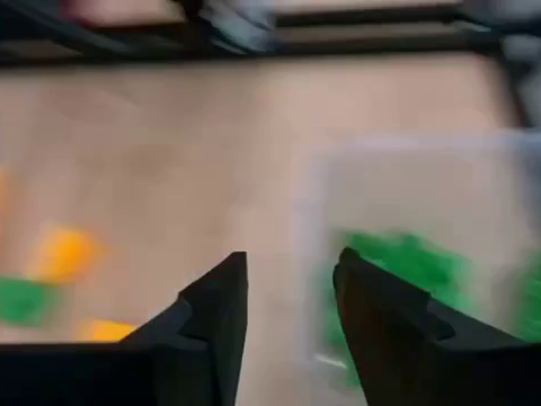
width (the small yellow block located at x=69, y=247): 5.1 cm
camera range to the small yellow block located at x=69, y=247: 36.6 cm
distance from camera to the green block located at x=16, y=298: 34.2 cm
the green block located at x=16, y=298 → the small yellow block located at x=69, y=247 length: 6.4 cm
